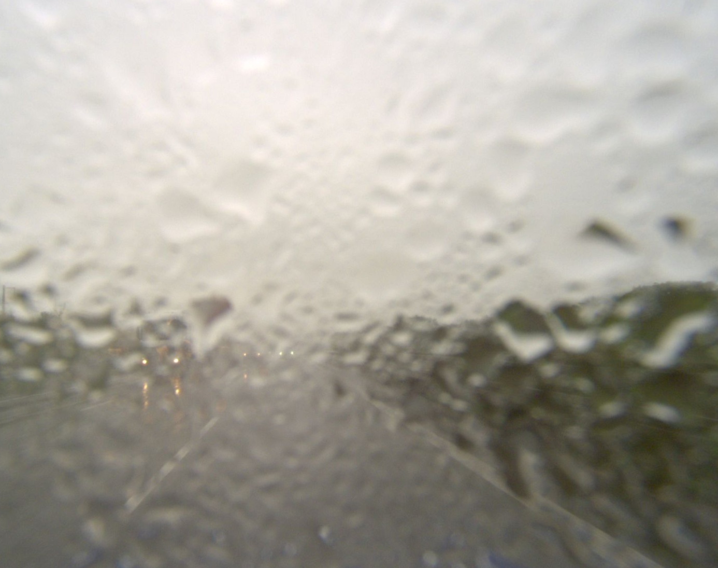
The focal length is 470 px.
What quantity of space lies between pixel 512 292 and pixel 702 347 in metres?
8.75

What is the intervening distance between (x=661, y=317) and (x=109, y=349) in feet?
159

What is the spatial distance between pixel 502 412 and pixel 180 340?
20234mm

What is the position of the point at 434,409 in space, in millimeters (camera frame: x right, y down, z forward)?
(1828, 3194, 12073)

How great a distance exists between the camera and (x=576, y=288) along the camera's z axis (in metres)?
7.71

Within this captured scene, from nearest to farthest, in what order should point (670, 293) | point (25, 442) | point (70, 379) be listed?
point (25, 442), point (70, 379), point (670, 293)

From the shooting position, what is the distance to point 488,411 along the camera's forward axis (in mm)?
10070

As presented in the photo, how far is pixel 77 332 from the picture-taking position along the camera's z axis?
39775mm

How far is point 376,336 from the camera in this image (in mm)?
3116

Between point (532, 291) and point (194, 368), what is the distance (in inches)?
1111

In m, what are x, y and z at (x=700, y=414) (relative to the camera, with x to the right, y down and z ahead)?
(3.79, 1.53, 5.88)

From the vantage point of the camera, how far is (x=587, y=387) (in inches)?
276

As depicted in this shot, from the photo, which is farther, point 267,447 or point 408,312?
point 267,447

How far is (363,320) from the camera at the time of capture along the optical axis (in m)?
3.17

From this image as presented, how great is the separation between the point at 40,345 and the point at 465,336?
2487 inches

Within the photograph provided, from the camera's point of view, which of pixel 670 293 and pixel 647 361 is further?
pixel 670 293

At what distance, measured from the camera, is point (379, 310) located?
10.6 feet

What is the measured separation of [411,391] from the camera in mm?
15821

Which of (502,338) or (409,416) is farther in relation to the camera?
(502,338)

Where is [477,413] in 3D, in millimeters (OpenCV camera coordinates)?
(2385, 2724, 10060)

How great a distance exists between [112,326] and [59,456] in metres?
51.6

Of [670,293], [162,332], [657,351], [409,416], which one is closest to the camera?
[657,351]

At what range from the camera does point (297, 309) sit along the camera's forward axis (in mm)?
2858
